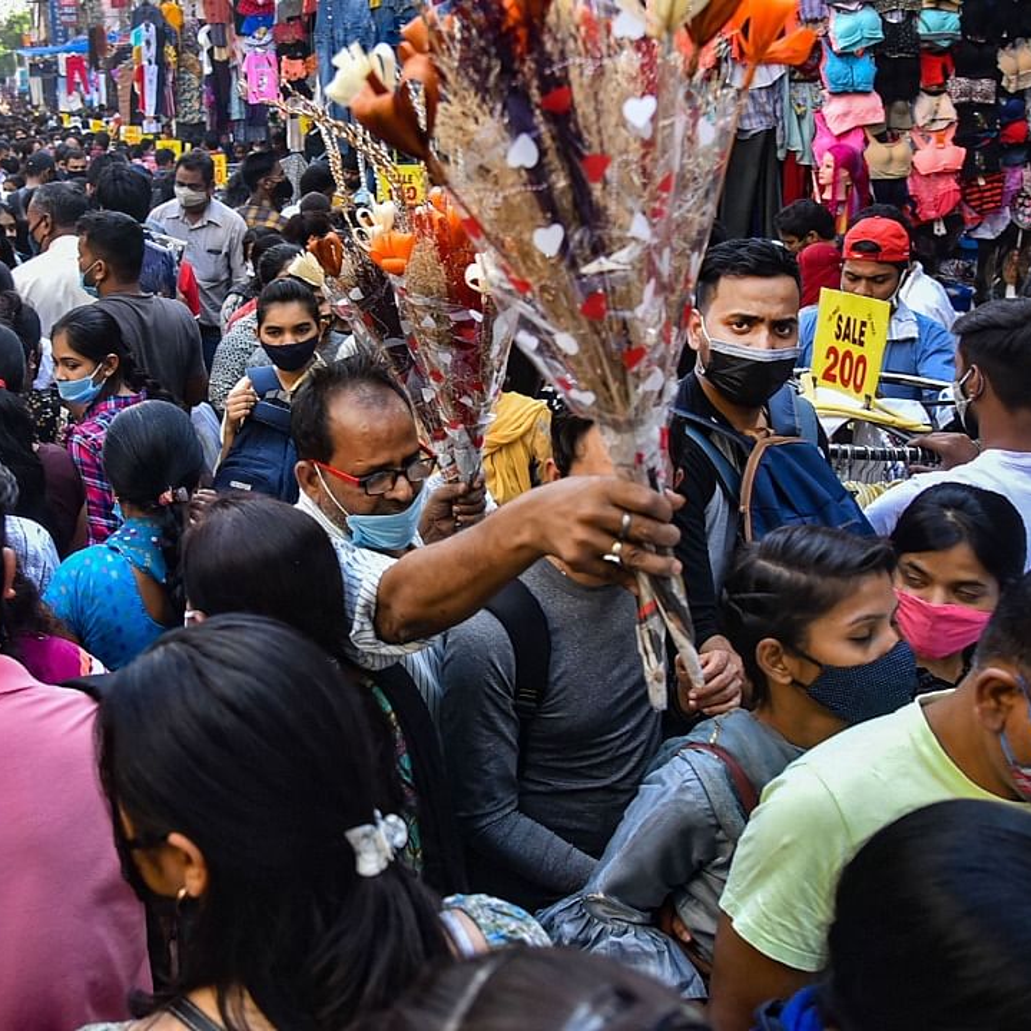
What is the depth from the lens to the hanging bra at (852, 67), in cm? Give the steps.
Opposite edges: (820, 70), (877, 70)
Actual size across the view ≈ 35.8 cm
Apparent size = 877 − 820 = 57 px
Focal length ≈ 1320 px
Depth = focal length × actual size / apparent size = 1320 × 35.8 / 57 = 829.1 cm
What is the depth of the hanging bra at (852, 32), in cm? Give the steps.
Opposite edges: (827, 33), (884, 33)
Actual size across the view ≈ 35.0 cm
Apparent size = 884 − 827 = 57 px
Depth = focal length × actual size / apparent size = 1320 × 35.0 / 57 = 810.5 cm
